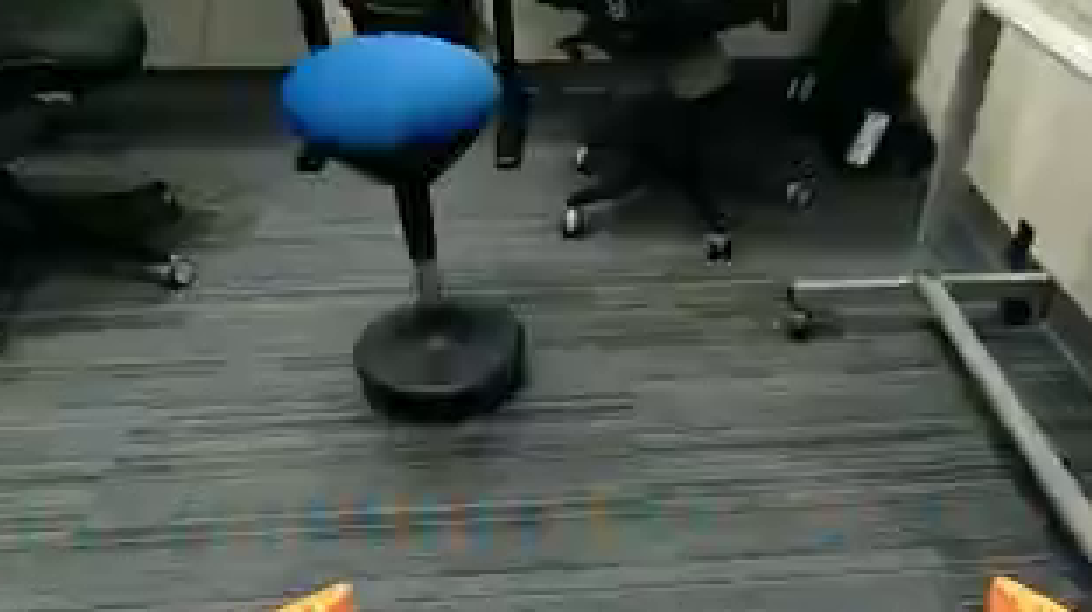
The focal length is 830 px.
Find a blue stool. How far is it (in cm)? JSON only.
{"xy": [390, 110], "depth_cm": 115.6}
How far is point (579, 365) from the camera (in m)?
1.643
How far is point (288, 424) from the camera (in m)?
1.500
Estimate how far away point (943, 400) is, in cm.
156.4
